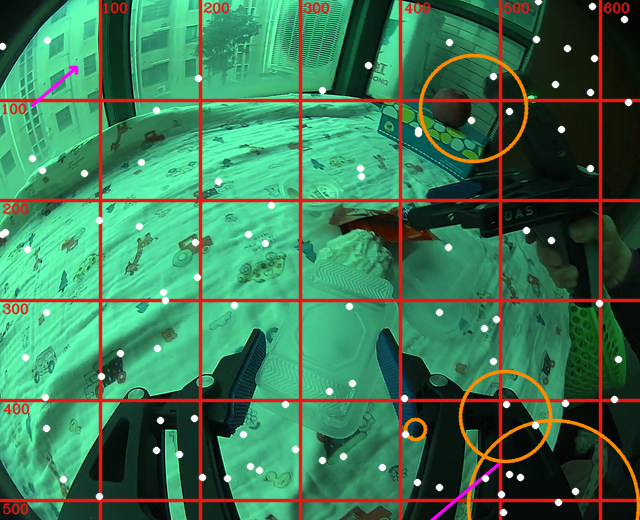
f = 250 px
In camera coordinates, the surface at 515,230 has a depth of twelve centimetres.
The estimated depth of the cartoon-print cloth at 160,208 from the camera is twenty-four centimetres.
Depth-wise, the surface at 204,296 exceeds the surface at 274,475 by seven centimetres.
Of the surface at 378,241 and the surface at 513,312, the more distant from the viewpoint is the surface at 513,312.
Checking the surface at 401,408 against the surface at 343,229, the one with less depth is the surface at 401,408.
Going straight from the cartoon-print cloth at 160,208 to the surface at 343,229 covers twenty-two centimetres.
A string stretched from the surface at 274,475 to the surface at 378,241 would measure twenty centimetres.
